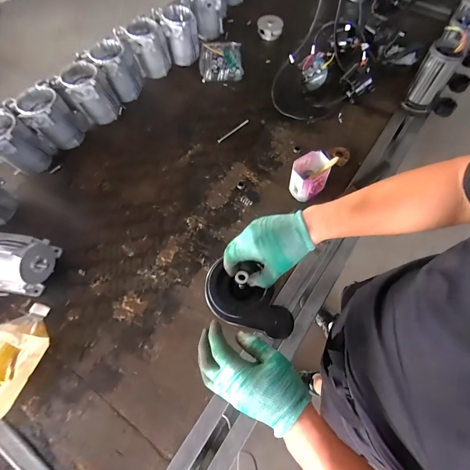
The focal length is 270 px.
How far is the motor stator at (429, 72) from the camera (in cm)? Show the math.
Opposite edges: (452, 41), (414, 113)
Real span ~ 24.9 cm
Span in the image = sqrt((452 - 414)**2 + (113 - 41)**2) = 81 px
Distance from the camera = focal length * real span / span in the image = 270 * 24.9 / 81 = 83.0 cm
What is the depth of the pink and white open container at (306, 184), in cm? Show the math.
Opposite edges: (309, 152), (309, 200)
Real span ~ 13.0 cm
Span in the image = 200 - 152 = 48 px
Distance from the camera = focal length * real span / span in the image = 270 * 13.0 / 48 = 73.1 cm
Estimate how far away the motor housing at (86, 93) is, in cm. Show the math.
Opposite edges: (67, 67), (116, 119)
Real span ~ 21.3 cm
Span in the image = sqrt((116 - 67)**2 + (119 - 67)**2) = 71 px
Distance from the camera = focal length * real span / span in the image = 270 * 21.3 / 71 = 81.0 cm
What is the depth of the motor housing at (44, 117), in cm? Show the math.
Opposite edges: (27, 90), (77, 147)
Real span ~ 21.3 cm
Span in the image = sqrt((77 - 27)**2 + (147 - 90)**2) = 76 px
Distance from the camera = focal length * real span / span in the image = 270 * 21.3 / 76 = 75.7 cm
